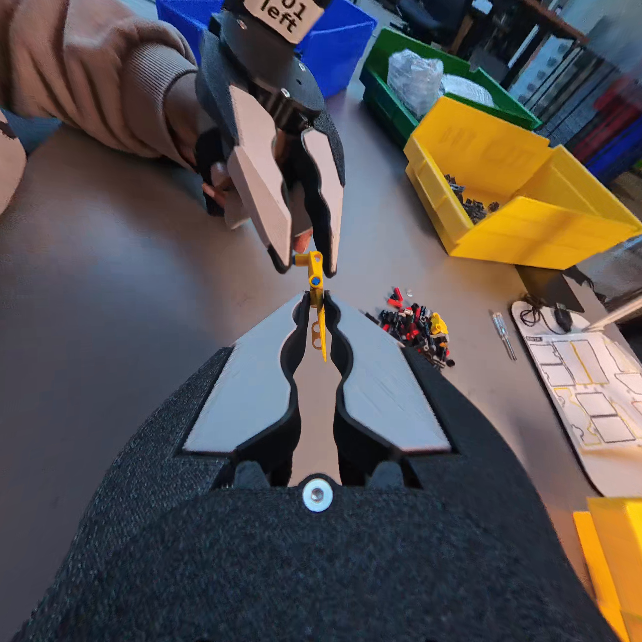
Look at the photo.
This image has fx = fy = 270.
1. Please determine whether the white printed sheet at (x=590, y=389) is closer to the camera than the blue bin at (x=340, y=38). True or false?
True
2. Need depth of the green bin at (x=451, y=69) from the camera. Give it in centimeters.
56.9
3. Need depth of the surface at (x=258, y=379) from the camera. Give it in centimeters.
8.2
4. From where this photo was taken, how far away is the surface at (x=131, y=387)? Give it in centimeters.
16.8
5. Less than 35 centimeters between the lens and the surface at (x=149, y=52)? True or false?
True
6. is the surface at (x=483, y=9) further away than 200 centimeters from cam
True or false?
True
